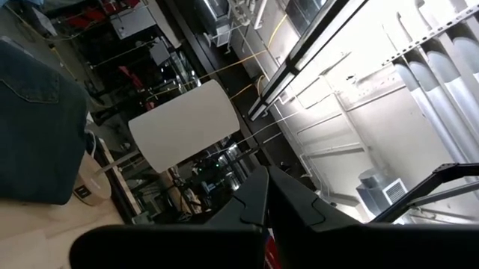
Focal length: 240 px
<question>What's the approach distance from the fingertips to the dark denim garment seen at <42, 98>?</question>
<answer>Around 29cm.</answer>
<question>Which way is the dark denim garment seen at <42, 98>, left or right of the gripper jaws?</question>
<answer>Left.</answer>
